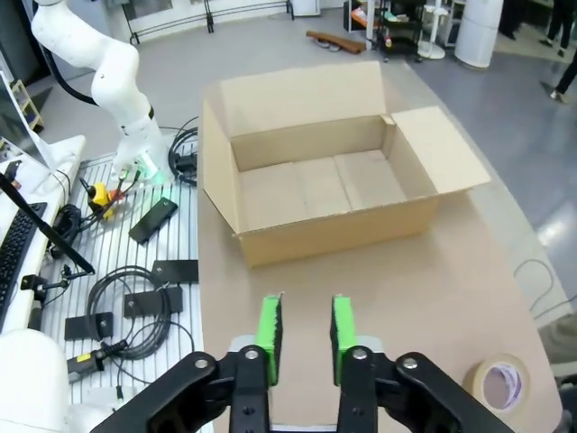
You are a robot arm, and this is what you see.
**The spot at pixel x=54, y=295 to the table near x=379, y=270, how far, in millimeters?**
834 mm

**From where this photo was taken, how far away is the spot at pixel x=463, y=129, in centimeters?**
204.1 cm

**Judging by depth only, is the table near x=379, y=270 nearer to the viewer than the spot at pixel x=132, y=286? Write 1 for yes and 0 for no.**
1

